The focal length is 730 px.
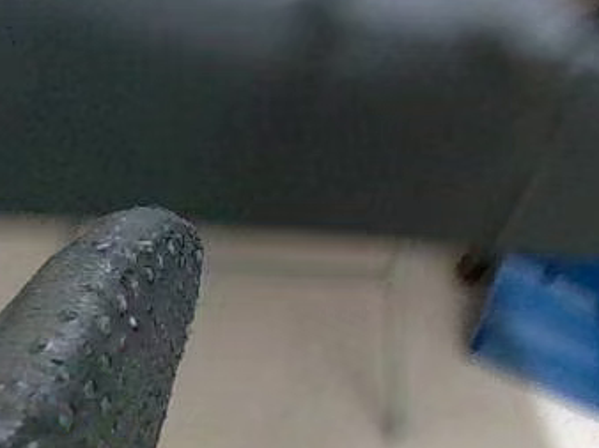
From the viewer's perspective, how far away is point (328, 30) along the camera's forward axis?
24.0 centimetres

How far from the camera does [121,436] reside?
0.07 metres

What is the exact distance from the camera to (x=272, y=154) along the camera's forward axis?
25.1 cm

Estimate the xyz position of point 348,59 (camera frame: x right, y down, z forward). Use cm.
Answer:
(1.7, -5.6, 23.9)

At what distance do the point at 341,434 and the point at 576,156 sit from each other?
28.39 inches

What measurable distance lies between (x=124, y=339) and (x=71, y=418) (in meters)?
0.01

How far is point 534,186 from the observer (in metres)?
0.28

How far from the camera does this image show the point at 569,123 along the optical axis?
0.878 ft

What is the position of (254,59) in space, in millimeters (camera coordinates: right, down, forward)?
(-14, -53, 229)

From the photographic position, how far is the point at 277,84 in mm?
235

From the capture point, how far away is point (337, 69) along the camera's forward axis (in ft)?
0.78

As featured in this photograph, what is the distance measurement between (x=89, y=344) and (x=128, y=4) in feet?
0.57

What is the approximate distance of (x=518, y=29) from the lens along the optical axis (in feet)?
0.85

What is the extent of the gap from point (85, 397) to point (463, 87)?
0.21 m

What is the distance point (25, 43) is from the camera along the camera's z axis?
21.4cm

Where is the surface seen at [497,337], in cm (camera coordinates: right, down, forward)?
(27.9, 15.9, 99.7)
